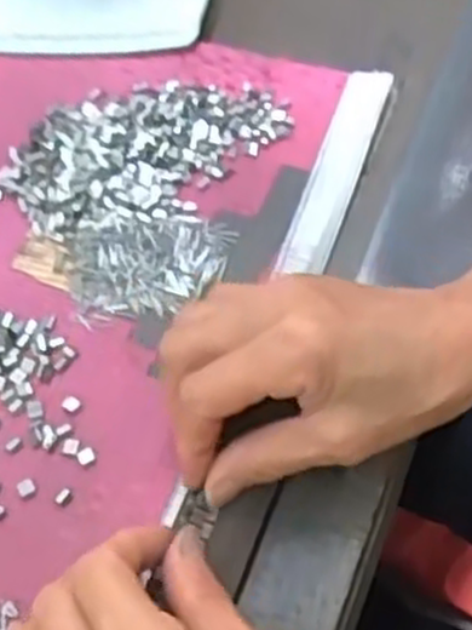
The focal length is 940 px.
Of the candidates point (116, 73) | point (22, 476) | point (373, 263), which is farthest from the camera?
point (116, 73)

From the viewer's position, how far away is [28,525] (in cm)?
38.1

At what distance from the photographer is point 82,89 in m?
0.498

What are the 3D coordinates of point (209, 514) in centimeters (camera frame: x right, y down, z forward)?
(-1.0, 7.7, 36.3)

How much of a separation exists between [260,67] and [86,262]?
13.9cm

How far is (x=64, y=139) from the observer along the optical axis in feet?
1.548

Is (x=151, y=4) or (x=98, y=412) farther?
(x=151, y=4)

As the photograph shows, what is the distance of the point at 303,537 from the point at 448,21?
295 millimetres

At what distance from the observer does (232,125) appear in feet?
1.536

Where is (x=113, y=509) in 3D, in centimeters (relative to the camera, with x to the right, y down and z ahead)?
(-4.9, 7.8, 37.9)

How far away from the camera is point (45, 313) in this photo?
1.411ft

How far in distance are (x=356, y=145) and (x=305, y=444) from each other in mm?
176

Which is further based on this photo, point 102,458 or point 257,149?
point 257,149

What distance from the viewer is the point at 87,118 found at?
18.84 inches

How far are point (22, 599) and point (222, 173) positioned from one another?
21.4cm

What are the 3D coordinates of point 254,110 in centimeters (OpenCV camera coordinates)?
(1.0, -10.1, 47.0)

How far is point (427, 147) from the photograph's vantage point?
1.508 feet

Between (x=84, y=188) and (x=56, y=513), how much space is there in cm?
15.9

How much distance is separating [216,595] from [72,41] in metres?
0.324

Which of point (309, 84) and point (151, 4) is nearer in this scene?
point (309, 84)

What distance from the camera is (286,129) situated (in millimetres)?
464

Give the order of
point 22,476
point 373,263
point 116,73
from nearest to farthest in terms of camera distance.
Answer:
1. point 22,476
2. point 373,263
3. point 116,73

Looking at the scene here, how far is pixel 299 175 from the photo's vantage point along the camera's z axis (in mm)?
453
